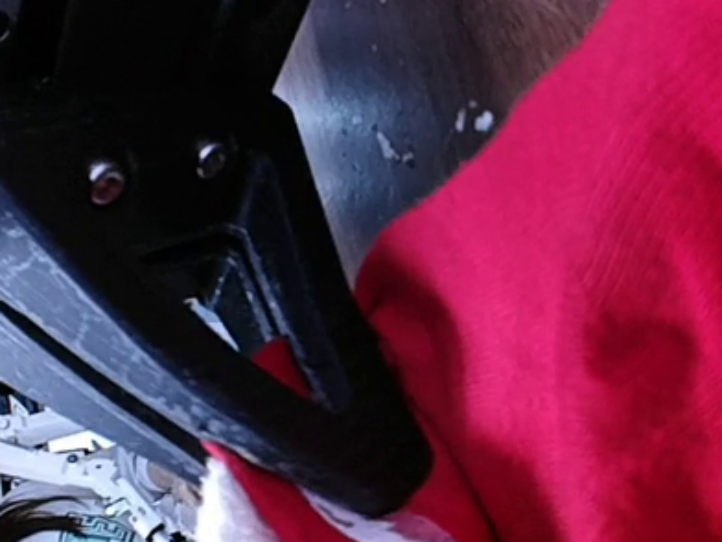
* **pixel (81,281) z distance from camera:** 7.8 centimetres.
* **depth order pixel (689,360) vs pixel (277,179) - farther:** Pixel (277,179).
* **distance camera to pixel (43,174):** 8.0 centimetres.
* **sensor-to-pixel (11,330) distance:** 9.0 centimetres.
